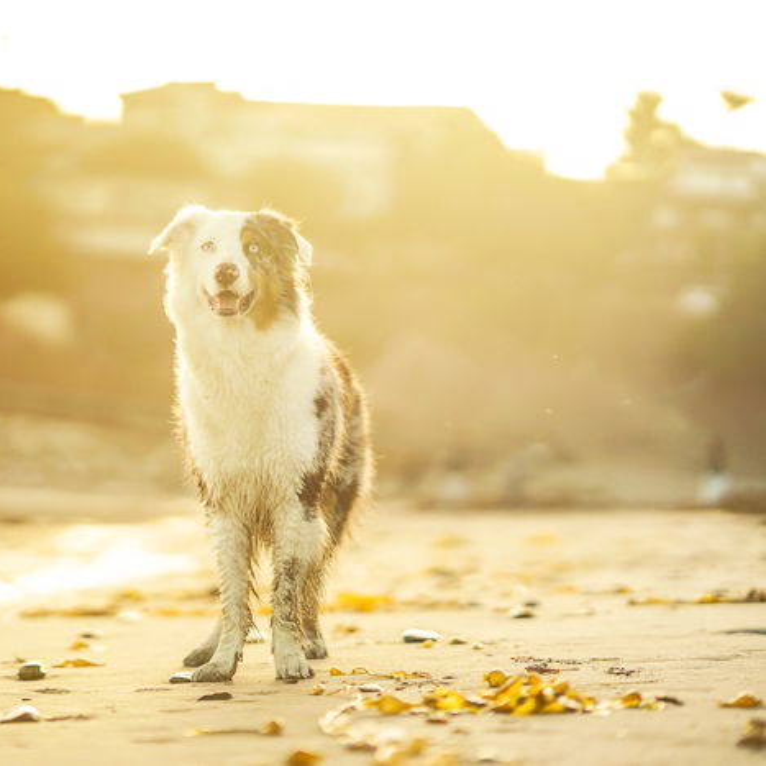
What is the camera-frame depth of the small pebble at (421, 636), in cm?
777.0
